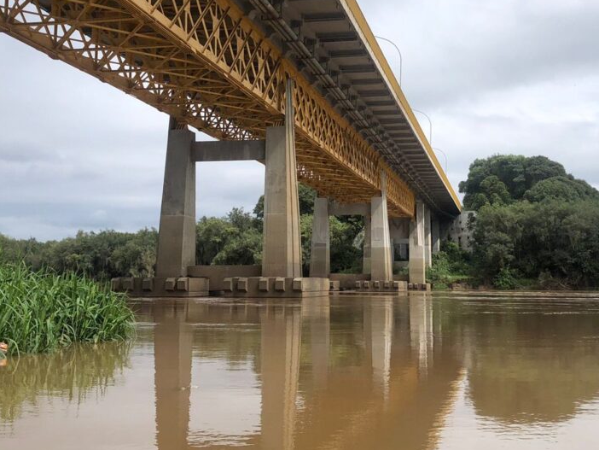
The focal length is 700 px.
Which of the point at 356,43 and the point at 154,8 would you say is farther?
the point at 356,43

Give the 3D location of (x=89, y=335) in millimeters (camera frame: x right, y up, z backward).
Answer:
(-2391, -1245, -8167)

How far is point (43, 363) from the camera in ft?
20.4

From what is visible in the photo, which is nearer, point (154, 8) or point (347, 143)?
point (154, 8)

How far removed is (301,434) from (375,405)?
2.90 ft

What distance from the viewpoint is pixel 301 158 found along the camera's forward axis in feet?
116

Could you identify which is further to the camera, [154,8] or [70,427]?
[154,8]

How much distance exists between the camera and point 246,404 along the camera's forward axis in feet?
13.8

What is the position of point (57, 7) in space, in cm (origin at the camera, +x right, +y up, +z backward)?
(-587, 530, -1697)

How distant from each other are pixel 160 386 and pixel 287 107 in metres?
20.8

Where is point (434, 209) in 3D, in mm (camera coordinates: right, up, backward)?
(15159, 1747, -77394)

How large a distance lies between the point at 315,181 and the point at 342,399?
40.2m

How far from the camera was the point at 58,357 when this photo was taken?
6725 millimetres

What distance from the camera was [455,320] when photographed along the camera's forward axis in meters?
13.2

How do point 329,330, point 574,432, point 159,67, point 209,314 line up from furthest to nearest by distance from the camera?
1. point 159,67
2. point 209,314
3. point 329,330
4. point 574,432

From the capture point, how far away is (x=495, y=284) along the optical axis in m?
57.6

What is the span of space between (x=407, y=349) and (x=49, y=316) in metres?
3.80

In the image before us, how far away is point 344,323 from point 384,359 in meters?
5.70

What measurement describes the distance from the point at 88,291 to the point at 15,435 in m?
5.34

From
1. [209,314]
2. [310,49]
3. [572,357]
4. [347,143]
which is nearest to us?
[572,357]

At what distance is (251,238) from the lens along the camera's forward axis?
55.7m

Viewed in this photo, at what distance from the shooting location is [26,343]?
22.7 ft

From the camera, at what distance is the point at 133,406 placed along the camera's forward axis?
4102 mm
